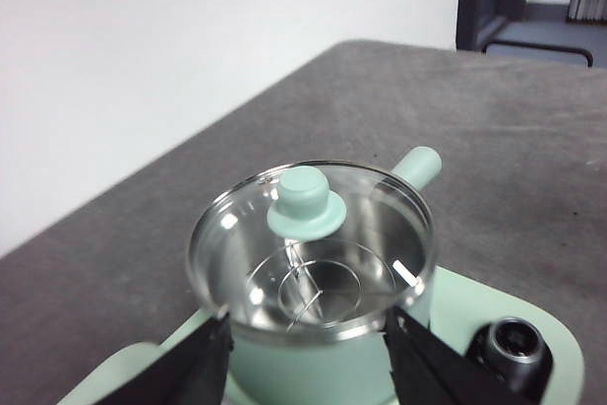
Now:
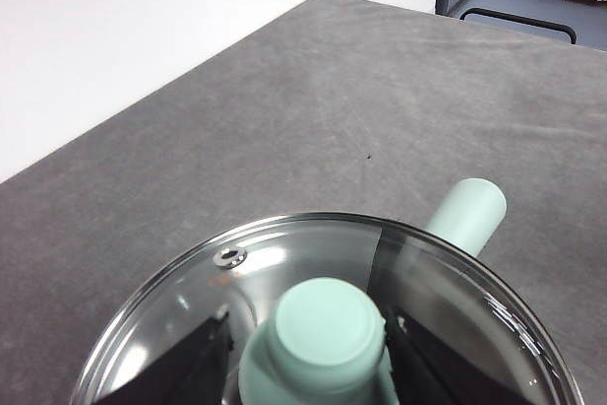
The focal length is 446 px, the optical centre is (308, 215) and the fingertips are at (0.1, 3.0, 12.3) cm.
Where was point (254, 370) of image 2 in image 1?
[274, 213]
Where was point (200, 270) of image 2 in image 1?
[251, 186]
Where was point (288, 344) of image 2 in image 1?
[284, 185]
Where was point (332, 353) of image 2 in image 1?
[302, 186]
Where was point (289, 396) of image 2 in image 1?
[289, 218]
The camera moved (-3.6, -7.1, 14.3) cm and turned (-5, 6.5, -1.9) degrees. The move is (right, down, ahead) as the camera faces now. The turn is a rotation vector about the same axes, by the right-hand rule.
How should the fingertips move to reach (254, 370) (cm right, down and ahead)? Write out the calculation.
Match in image 1: (274, 213)
Lens distortion: small
Corrected for the turn = (274, 213) rotated by (5, -6.5, 1.9) degrees = (223, 172)
Parallax in y = 172 − 370 = -198 px
Pixels from centre = 172 − 215 = -43 px
Depth = (focal length × move down − pixels from centre × move ahead) / parallax = (446 × (-7.1) − (-43) × 14.3) / (-198) = (-3166.6 − (-614.9)) / (-198) = -2551.7 / (-198) = 12.9 cm
Right of the camera = (x − centre x) × depth / focal length = (254 − 308) × 12.9 / 446 = -1.6 cm
Down from the camera = (y − centre y) × depth / focal length = (370 − 215) × 12.9 / 446 = 4.5 cm
From the fingertips = (right, down, depth) − fingertips = (-1.6, 4.5, 12.9) − (0.1, 3.0, 12.3) = (-1.7, 1.5, 0.6) cm
Between the fingers? maybe
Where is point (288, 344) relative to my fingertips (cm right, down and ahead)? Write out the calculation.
Match in image 1: (284, 185)
Lens distortion: small
Corrected for the turn = (284, 185) rotated by (5, -6.5, 1.9) degrees = (234, 143)
Parallax in y = 143 − 344 = -201 px
Pixels from centre = 143 − 215 = -72 px
Depth = (focal length × move down − pixels from centre × move ahead) / parallax = (446 × (-7.1) − (-72) × 14.3) / (-201) = (-3166.6 − (-1029.6)) / (-201) = -2137 / (-201) = 10.6 cm
Right of the camera = (x − centre x) × depth / focal length = (288 − 308) × 10.6 / 446 = -0.5 cm
Down from the camera = (y − centre y) × depth / focal length = (344 − 215) × 10.6 / 446 = 3.1 cm
From the fingertips = (right, down, depth) − fingertips = (-0.5, 3.1, 10.6) − (0.1, 3.0, 12.3) = (-0.6, 0.1, -1.7) cm
Between the fingers? yes
